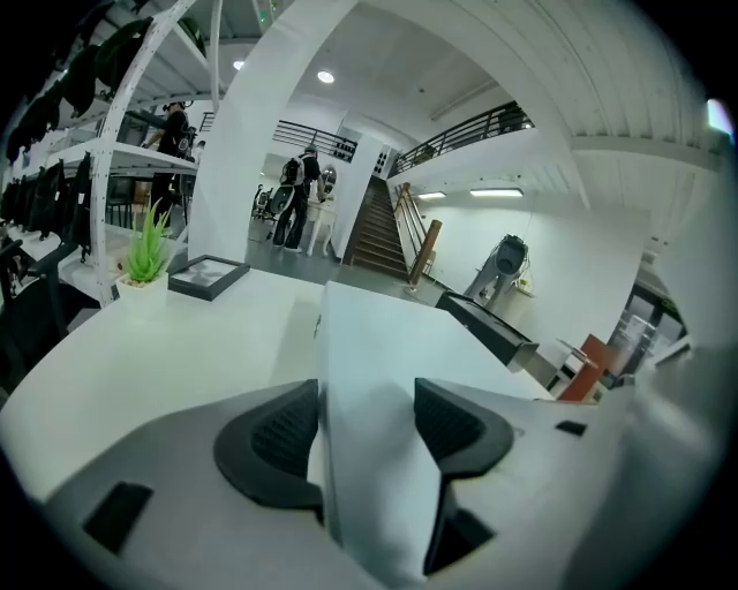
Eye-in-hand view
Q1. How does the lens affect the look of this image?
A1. It bends straight lines into curves and leaves the corners dark, like a fisheye.

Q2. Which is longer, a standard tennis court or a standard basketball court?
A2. A basketball court

Q3. How far away does the point at [369, 369] sit from the point where this was shot? Round it. Write numbers in words.
A3. four inches

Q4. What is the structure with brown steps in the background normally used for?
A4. Walking between floors

Q5. What distance is there between pixel [520, 367] and the point at [369, 369]? Round it. Write numbers in words.
A5. seventeen inches

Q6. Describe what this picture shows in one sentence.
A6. A fisheye view from a gripper holding a pale, flat-sided object over a white table, with a potted plant, a dark frame, people and a staircase in a large white room beyond.

Q7. Estimate the distance from the camera to pixel [520, 367]. Round it. Write numbers in words.
A7. twelve inches

